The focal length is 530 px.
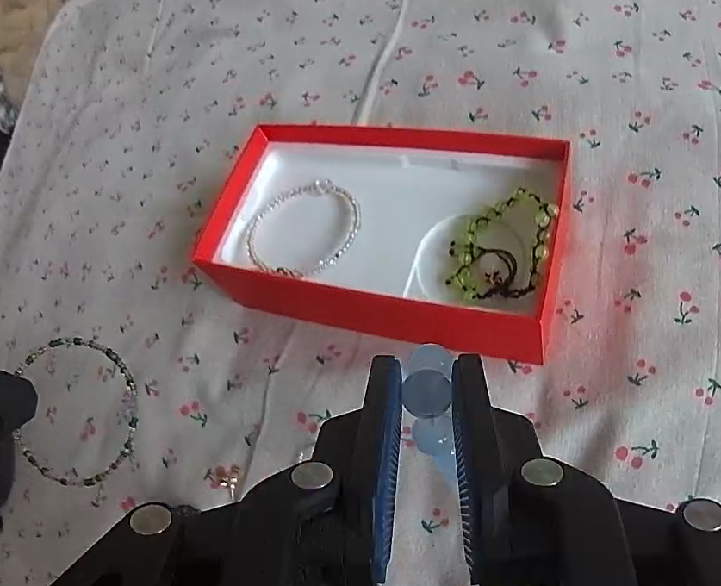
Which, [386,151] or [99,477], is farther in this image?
[99,477]

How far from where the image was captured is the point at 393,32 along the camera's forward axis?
15.10 inches

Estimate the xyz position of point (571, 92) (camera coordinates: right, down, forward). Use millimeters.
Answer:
(128, -122, 289)

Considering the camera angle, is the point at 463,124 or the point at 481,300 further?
the point at 463,124

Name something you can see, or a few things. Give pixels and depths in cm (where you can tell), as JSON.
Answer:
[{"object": "green bracelet", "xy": [501, 241]}, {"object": "pale blue bead bracelet", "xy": [428, 394]}, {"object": "pearl bracelet", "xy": [307, 224]}, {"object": "red box", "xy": [376, 310], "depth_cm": 24.3}]

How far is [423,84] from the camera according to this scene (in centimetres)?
33.9

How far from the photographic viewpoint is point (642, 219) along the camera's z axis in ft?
0.83

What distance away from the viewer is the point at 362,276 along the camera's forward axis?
26.1 cm

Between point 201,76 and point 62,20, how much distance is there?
45.2cm

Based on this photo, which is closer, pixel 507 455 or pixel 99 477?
pixel 507 455

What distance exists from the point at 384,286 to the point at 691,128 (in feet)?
0.66

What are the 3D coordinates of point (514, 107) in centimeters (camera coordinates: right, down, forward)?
(9.5, -11.5, 30.5)

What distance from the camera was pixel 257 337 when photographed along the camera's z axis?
12.10 inches

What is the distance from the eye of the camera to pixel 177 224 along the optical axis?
1.203 feet

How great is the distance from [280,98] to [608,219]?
10.18 inches

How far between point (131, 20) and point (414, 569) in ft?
2.10

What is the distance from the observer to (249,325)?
0.32 meters

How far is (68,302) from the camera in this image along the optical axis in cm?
38.5
